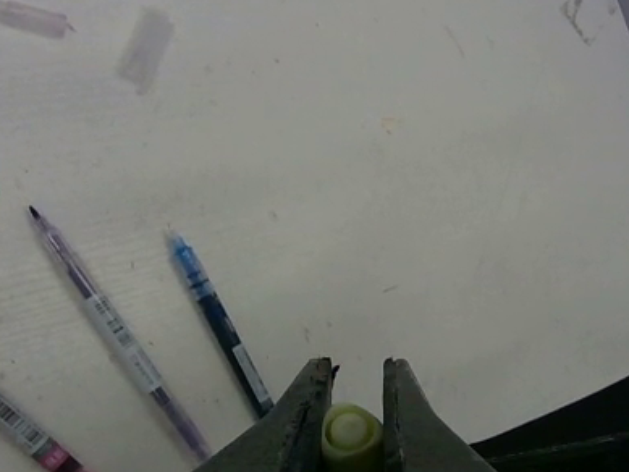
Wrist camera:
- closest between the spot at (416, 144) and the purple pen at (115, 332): the purple pen at (115, 332)
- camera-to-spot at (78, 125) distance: 12.1 in
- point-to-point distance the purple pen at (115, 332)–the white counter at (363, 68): 8.8 in
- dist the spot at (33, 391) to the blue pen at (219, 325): 3.2 in
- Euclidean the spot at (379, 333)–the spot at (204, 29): 7.5 in
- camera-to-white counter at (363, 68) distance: 16.0 in
